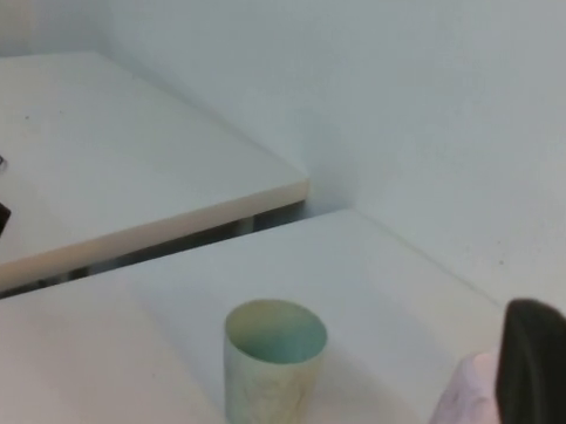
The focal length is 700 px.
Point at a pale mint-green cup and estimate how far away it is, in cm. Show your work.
Pixel: (275, 339)
Opposite edges: (224, 361), (320, 361)
Size in the image = 320 - 224 = 96 px
Physical size: about 7.1 cm
Depth = focal length * physical size / size in the image = 700 * 7.1 / 96 = 51.8 cm
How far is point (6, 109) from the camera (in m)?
1.052
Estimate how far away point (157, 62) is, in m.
1.181
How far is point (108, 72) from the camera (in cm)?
127.2
